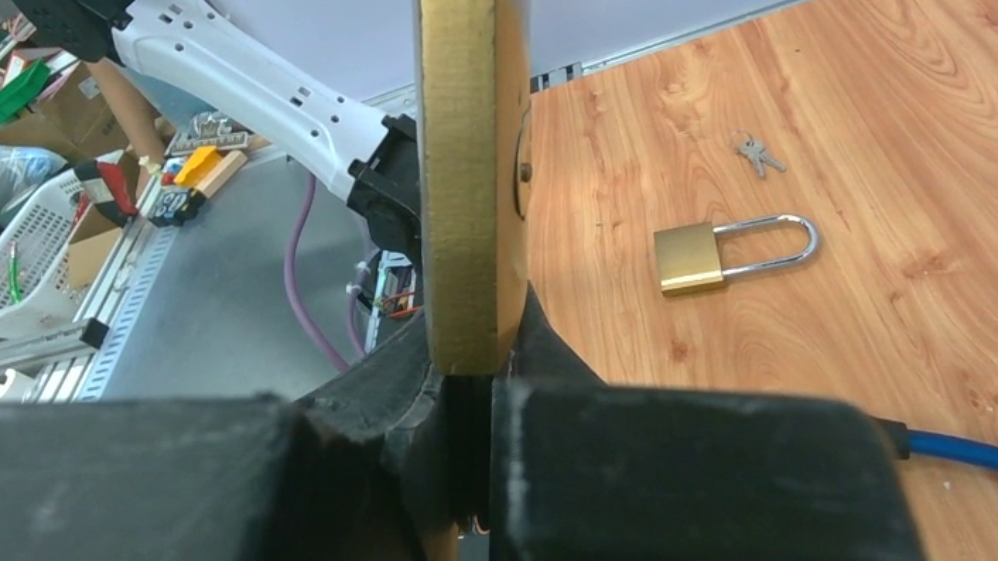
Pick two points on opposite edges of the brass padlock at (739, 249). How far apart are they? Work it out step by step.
Physical size ~ 11.5 cm
Edges: (657, 265), (818, 234)
Apparent size = sqrt((818 - 657)**2 + (265 - 234)**2) = 164 px
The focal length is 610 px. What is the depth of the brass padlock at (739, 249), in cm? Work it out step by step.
Distance from the camera = focal length * physical size / apparent size = 610 * 11.5 / 164 = 42.8 cm
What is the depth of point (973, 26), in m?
0.500
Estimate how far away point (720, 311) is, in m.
0.433
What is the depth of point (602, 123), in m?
0.606
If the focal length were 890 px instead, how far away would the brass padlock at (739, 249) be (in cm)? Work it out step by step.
Distance from the camera = focal length * physical size / apparent size = 890 * 11.5 / 164 = 62.4 cm
